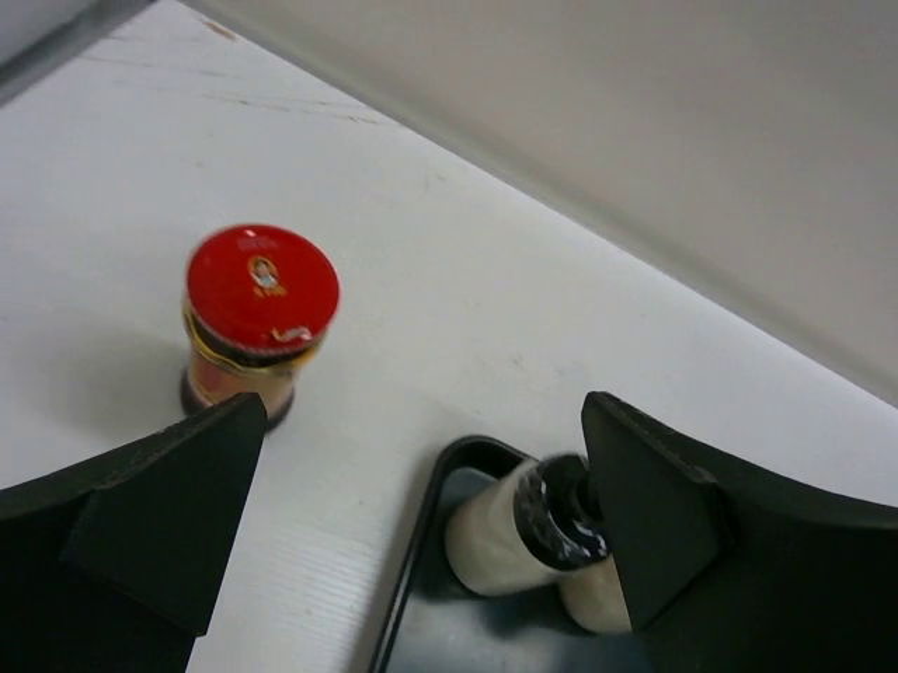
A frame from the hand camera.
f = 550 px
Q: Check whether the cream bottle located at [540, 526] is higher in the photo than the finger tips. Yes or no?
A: No.
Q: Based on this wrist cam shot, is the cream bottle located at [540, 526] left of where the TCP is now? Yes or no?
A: no
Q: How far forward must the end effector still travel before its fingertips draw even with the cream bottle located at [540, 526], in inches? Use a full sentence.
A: Along where the gripper points, the separation between its tips and the cream bottle located at [540, 526] is 0.8 inches.
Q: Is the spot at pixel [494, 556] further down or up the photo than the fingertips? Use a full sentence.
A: In the photo, the spot at pixel [494, 556] appears further down.
